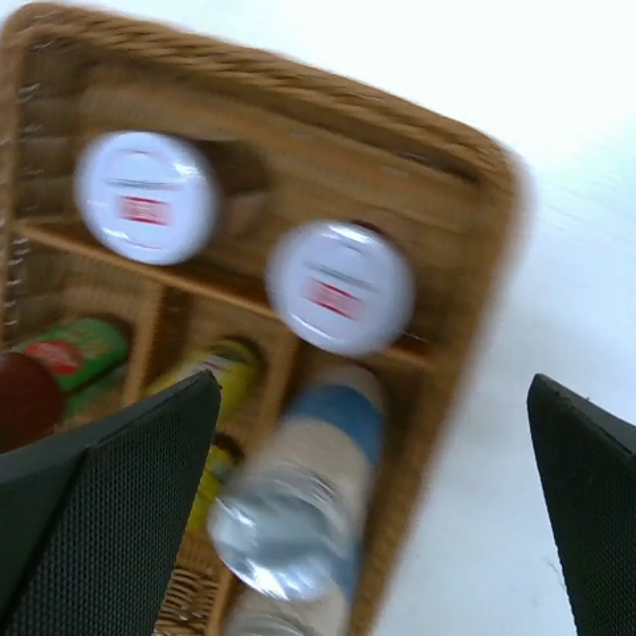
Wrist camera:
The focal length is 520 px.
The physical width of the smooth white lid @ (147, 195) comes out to 7 centimetres.
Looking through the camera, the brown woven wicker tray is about 32 centimetres away.
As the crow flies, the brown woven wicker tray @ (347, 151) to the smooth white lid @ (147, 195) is 13 centimetres.
